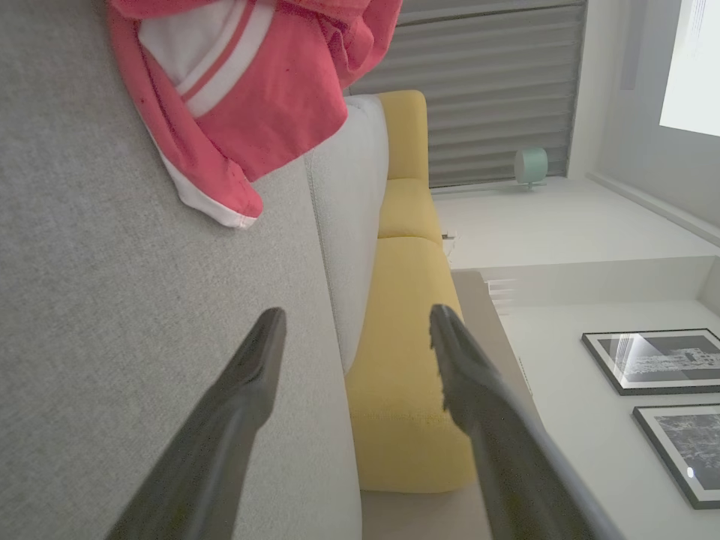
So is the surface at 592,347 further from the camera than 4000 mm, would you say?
No
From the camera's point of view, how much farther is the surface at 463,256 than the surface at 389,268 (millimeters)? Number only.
768
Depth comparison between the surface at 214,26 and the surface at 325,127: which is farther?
surface at 325,127
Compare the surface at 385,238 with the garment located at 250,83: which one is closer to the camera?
garment located at 250,83
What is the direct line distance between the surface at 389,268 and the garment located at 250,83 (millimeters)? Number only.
1348
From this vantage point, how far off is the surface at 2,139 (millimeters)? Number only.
115
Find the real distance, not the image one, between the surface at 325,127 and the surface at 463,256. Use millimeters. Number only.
2172
